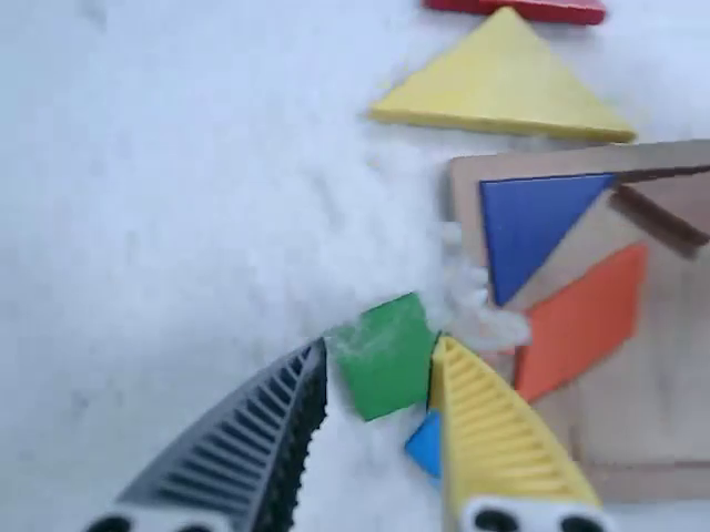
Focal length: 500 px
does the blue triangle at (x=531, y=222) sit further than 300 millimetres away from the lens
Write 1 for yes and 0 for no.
0
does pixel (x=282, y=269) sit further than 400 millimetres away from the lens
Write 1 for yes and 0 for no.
0
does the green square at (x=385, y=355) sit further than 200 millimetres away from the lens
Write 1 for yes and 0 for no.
0
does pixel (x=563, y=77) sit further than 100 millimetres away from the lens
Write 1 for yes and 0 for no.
1
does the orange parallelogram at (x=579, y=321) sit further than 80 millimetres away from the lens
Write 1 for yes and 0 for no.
1
